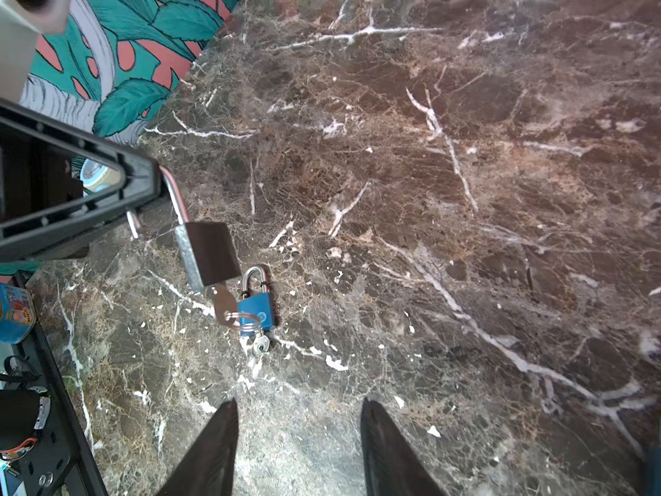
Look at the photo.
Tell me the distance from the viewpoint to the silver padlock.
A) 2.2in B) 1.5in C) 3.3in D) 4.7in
D) 4.7in
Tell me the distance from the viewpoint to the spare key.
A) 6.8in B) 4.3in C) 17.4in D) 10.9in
D) 10.9in
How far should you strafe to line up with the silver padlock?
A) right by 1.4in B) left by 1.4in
B) left by 1.4in
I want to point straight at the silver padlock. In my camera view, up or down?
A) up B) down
A) up
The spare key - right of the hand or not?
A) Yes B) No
B) No
